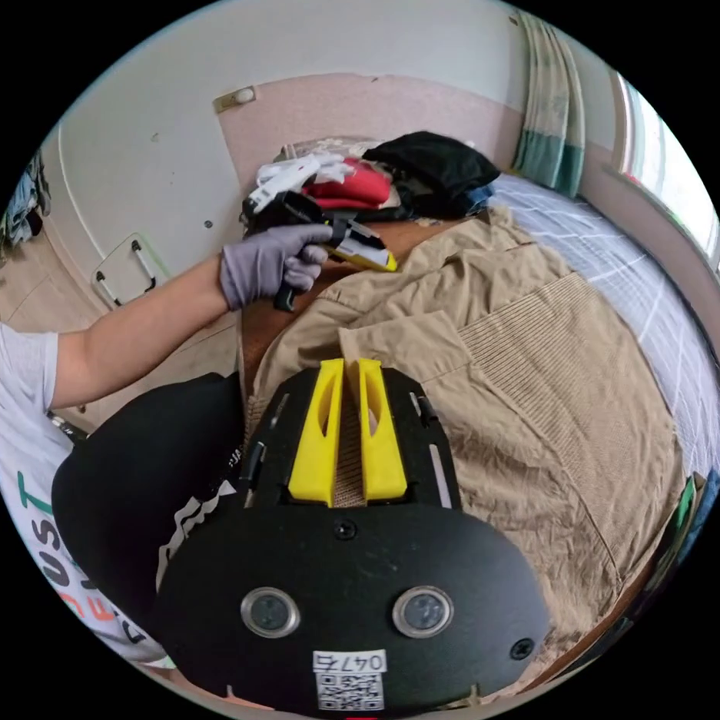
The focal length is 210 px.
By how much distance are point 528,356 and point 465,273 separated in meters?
0.179

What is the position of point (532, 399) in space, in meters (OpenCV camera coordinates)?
(0.246, 0.054, 0.247)

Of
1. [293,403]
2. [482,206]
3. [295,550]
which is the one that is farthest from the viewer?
[482,206]

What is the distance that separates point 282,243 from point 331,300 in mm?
133

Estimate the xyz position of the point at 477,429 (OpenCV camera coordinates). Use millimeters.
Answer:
(147, 85, 237)

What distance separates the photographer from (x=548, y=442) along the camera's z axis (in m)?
0.212

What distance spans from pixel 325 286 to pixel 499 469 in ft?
1.299

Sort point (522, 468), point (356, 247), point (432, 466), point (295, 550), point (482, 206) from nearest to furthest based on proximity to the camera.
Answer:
point (295, 550) → point (432, 466) → point (522, 468) → point (356, 247) → point (482, 206)

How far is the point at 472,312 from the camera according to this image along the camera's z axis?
32.8cm

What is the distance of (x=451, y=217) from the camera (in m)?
0.544

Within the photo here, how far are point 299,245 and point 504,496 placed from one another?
0.385 m

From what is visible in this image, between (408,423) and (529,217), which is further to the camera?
(529,217)

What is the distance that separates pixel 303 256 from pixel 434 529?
27.5cm

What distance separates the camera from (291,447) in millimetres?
70

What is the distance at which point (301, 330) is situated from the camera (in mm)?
316

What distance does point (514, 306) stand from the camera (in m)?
0.331

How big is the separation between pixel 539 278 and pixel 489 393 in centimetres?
34.3

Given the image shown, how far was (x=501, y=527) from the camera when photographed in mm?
171

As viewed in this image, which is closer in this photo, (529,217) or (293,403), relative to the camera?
(293,403)

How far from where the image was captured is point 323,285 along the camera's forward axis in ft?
1.261

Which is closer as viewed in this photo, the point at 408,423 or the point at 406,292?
the point at 408,423

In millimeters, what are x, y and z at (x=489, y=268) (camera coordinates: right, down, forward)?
(251, -179, 355)

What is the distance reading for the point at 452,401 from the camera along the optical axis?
259 mm
